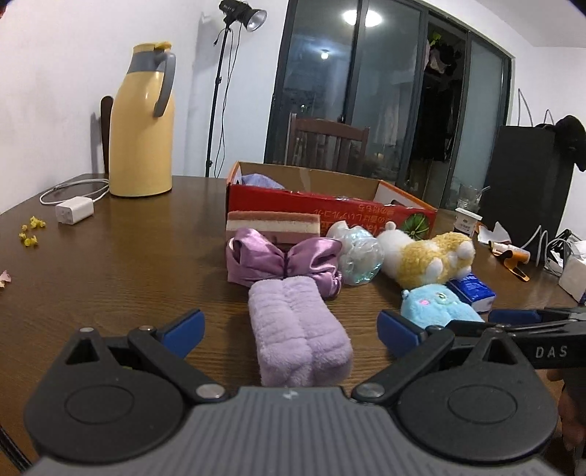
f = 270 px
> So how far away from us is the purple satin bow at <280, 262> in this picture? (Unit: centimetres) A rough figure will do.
24 cm.
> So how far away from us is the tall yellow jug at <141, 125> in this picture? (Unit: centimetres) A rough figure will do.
41 cm.
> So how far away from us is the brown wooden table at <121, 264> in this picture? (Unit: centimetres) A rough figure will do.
26 cm.
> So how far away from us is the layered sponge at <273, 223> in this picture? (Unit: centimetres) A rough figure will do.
27 cm.
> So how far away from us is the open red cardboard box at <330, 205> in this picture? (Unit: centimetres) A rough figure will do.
36 cm.
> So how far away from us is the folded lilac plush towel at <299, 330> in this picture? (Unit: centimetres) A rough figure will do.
15 cm.
